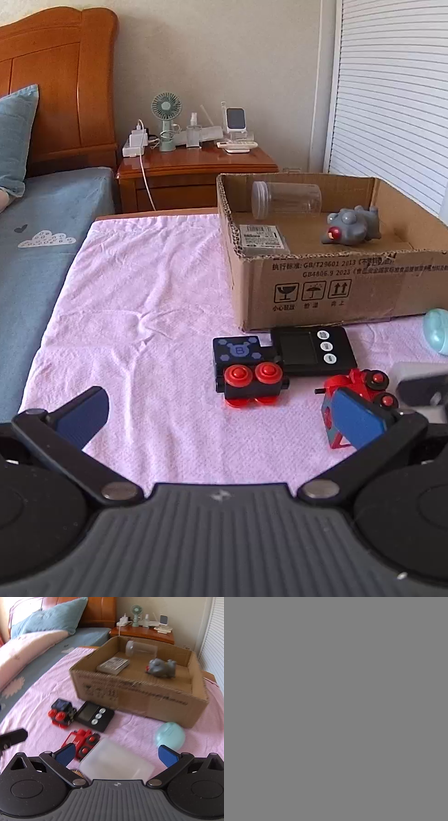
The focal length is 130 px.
**So which is further, the red toy truck at pixel (84,742) or the surface at (73,631)? Use a full sentence.**
Comparing the surface at (73,631) and the red toy truck at pixel (84,742), the more distant object is the surface at (73,631).

**Out of the teal egg-shaped case at pixel (171,736) and the translucent white bottle at pixel (116,764), which is closer in? Use a full sentence.**
Weighing the teal egg-shaped case at pixel (171,736) against the translucent white bottle at pixel (116,764) for camera distance, the nearer is the translucent white bottle.

**How far into the scene is the surface at (115,774), counting from the camera? Answer in cm. Round it. Tell me briefly.**
The surface at (115,774) is at a depth of 12 cm.

**From the camera's point of view, is the surface at (180,706) or the surface at (13,732) farther away? Use a full sentence.**
Of the surface at (13,732) and the surface at (180,706), the more distant from the viewpoint is the surface at (180,706).

**From this vantage point, how far off is the surface at (97,734)? Answer in cm. Round it. Use a full sentence.**
The camera sees the surface at (97,734) at a depth of 20 cm.

